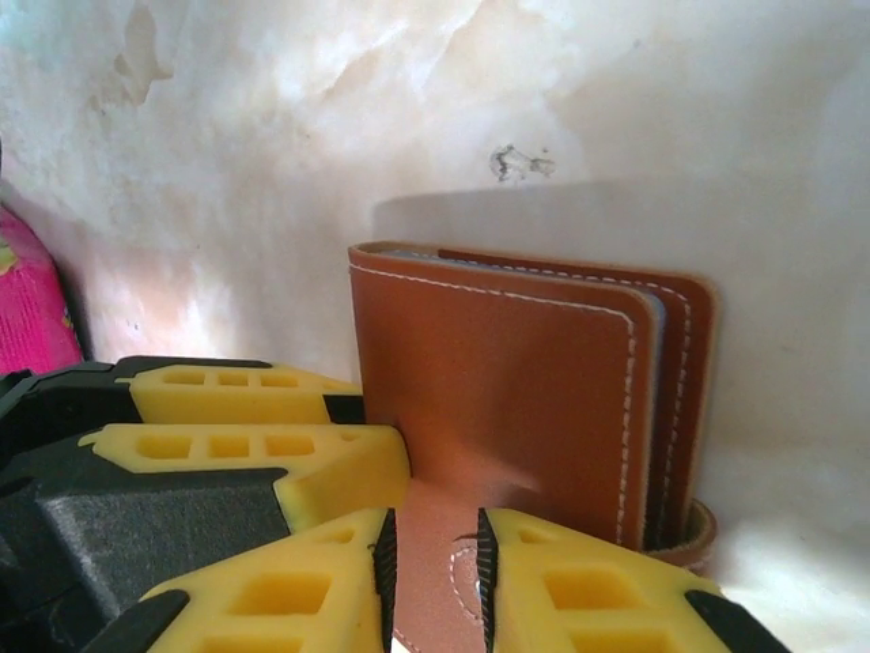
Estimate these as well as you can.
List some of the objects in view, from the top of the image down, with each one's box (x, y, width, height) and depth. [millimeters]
bright pink bag: [0, 207, 82, 167], 285 mm
brown leather wallet: [349, 242, 369, 411], 87 mm

